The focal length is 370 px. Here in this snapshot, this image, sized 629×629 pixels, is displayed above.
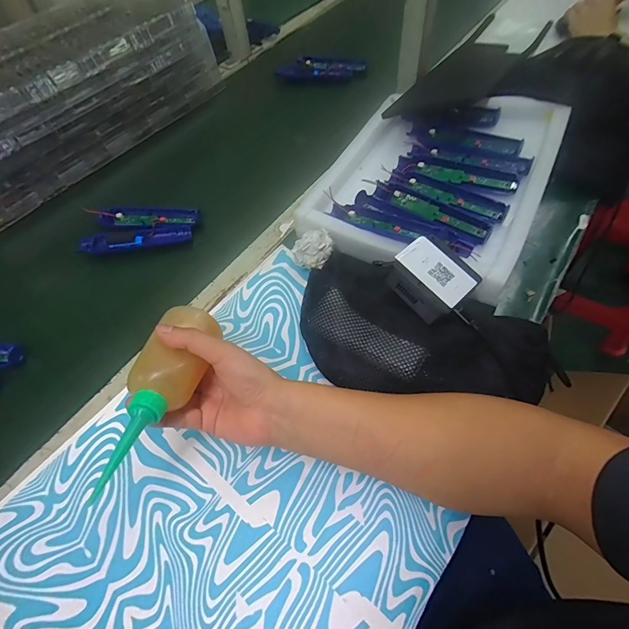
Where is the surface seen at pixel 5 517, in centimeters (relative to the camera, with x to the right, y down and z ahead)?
(-30.8, 20.2, 36.6)

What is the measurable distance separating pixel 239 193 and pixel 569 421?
100.8 cm

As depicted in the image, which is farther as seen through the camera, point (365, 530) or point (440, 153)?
point (440, 153)

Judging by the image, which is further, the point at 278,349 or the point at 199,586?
the point at 278,349

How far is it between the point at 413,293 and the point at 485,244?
14.6 cm

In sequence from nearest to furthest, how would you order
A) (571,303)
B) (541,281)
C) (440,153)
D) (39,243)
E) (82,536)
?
(82,536)
(541,281)
(440,153)
(39,243)
(571,303)

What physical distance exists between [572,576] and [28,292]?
3.072 ft

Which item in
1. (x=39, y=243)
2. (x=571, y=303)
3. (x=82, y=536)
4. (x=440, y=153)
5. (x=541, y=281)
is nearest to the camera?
(x=82, y=536)

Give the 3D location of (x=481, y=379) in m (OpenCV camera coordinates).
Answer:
(0.170, 0.066, 0.374)

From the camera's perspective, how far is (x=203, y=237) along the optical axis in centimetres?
113.7

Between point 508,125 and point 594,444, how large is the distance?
478mm

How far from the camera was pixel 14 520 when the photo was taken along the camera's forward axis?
1.191ft

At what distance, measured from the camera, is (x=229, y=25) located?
0.84 metres

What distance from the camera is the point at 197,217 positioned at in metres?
0.57

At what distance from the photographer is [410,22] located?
2.021 feet

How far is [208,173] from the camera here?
3.466 ft

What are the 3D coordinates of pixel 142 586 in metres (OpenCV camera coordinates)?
(-0.153, 0.242, 0.327)

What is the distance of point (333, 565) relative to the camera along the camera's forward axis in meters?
0.32

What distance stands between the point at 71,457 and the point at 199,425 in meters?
0.17

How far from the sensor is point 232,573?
326mm

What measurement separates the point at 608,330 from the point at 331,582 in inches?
49.09

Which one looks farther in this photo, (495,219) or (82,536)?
(495,219)

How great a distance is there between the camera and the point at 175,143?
999 mm
